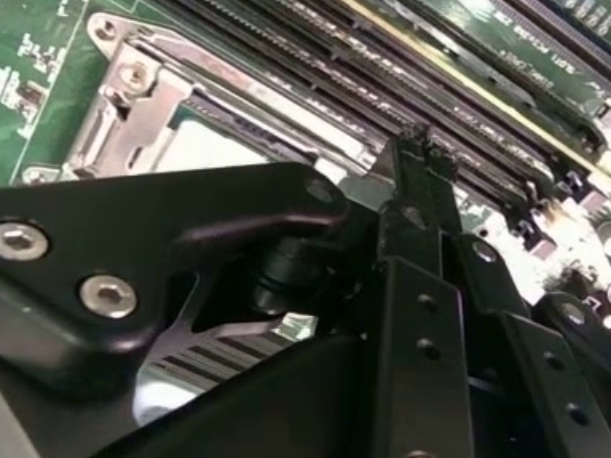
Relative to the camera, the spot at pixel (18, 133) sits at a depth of 19 centimetres.
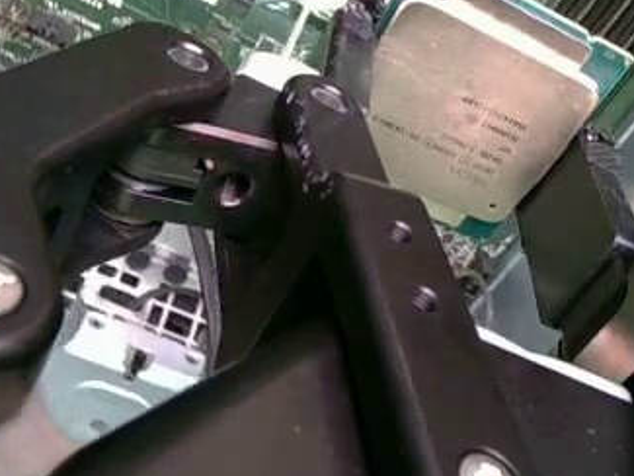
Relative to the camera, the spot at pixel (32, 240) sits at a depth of 7 centimetres.
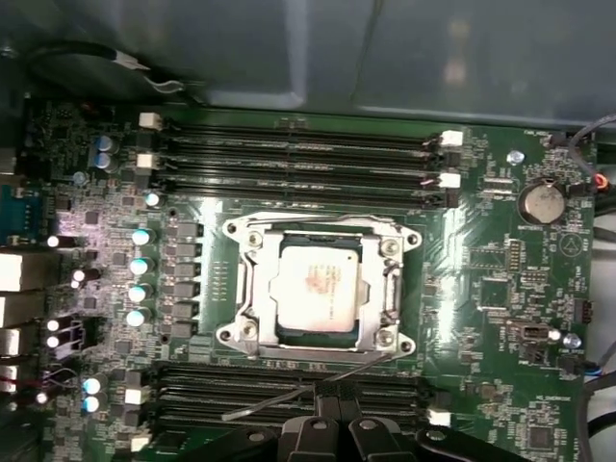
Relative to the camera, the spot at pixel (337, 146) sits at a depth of 20 centimetres.
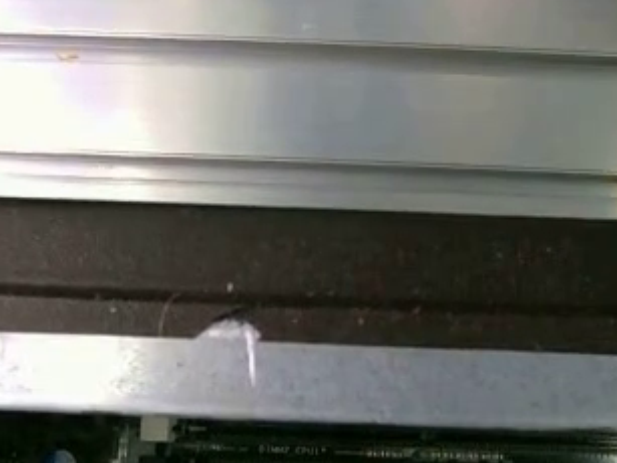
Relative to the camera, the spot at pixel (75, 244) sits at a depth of 7 centimetres.
